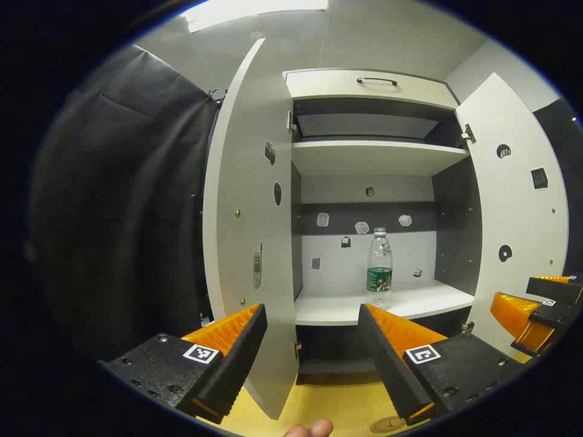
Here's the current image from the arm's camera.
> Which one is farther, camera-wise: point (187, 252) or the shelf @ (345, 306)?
point (187, 252)
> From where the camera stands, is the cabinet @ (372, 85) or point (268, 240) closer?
point (268, 240)
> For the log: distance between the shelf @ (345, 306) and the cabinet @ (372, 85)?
66.6 centimetres
